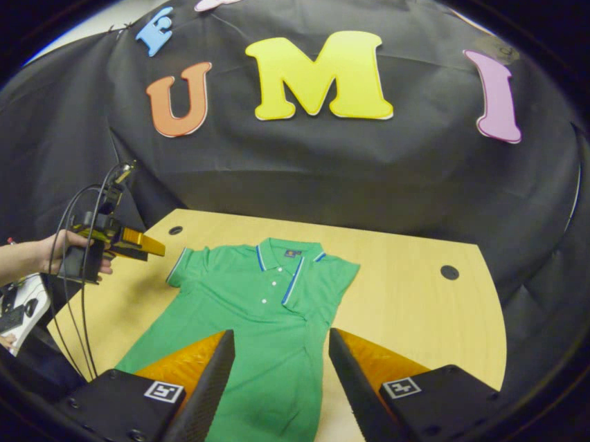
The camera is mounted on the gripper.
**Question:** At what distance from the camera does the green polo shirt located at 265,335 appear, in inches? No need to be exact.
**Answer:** 13 in

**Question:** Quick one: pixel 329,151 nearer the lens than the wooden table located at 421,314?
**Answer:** no

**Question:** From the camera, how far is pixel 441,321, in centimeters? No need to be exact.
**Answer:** 32 cm

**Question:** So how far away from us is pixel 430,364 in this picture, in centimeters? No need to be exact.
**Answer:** 24 cm

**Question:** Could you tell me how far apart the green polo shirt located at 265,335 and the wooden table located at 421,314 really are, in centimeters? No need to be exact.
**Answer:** 30 cm

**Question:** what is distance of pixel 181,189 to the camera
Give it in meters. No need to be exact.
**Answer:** 0.75 m

